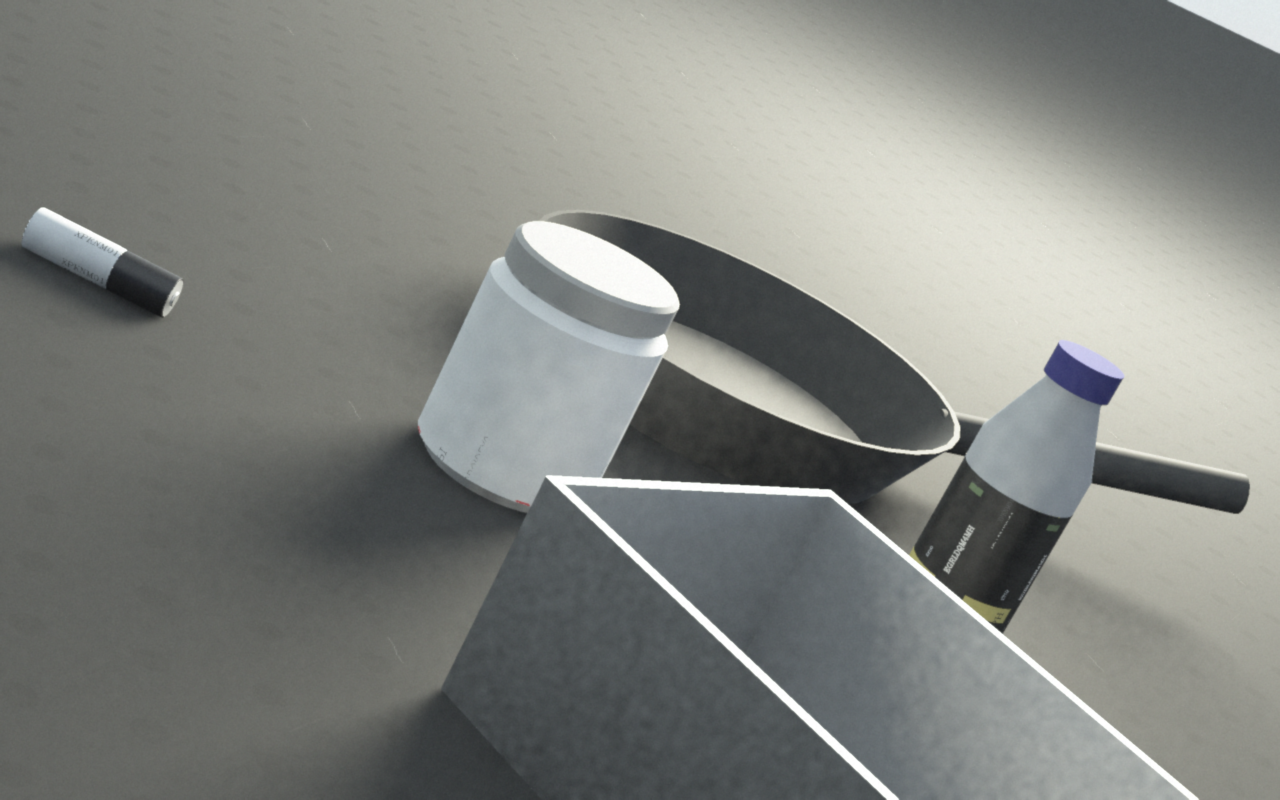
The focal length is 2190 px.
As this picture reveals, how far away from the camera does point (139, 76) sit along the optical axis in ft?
3.870

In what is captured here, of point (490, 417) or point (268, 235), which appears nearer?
point (490, 417)

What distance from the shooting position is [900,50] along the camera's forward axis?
260.9 centimetres

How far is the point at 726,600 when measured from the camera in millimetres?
803

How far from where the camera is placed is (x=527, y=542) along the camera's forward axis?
0.707 m

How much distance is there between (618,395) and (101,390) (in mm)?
201

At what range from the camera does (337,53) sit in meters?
1.412

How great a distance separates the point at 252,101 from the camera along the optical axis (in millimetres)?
1232

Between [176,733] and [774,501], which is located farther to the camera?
[774,501]

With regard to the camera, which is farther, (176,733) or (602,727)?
(602,727)

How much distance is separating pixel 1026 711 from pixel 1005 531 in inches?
6.15

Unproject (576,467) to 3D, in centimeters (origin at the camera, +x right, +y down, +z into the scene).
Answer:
(-2.6, 2.7, 88.4)

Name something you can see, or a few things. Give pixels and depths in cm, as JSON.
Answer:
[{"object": "jar", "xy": [547, 364], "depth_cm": 86.0}, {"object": "battery", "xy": [102, 262], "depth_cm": 89.2}]

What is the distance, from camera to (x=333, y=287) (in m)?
1.024

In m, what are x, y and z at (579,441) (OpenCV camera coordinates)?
(-0.024, 0.017, 0.877)

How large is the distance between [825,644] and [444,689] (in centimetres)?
15.5

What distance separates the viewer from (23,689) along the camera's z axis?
2.039 feet

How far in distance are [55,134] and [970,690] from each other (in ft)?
1.747
